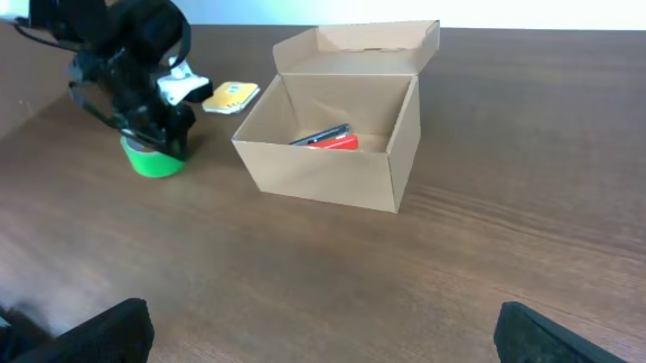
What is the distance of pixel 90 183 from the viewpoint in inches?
24.49

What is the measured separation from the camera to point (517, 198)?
0.405m

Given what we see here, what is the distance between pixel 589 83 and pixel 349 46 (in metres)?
0.346

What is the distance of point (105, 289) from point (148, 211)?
4.87 inches

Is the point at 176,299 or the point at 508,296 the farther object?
the point at 176,299

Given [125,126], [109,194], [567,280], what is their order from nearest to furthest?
1. [567,280]
2. [125,126]
3. [109,194]

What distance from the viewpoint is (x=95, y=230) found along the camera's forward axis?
537 mm

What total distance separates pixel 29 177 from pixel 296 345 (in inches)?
25.18

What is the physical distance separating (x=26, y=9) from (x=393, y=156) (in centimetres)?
36.1

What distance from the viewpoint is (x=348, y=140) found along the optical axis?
1.632 ft

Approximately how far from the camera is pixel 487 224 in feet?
1.288

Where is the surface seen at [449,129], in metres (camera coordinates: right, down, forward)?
(0.176, -0.072, 0.502)

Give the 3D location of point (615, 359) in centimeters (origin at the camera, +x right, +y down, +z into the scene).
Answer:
(5.2, 3.2, 6.4)

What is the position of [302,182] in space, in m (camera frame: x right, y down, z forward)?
(-0.024, 0.001, 0.446)

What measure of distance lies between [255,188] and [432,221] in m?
0.244

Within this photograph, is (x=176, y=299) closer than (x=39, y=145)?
Yes

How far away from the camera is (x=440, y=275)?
36.8 cm

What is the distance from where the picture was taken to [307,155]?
0.401m

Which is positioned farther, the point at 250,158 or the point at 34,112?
the point at 34,112

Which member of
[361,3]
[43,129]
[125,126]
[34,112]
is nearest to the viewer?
[125,126]

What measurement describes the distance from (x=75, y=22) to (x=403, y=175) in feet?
1.232

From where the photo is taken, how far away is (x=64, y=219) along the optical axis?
0.573 metres

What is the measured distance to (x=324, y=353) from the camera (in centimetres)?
34.4
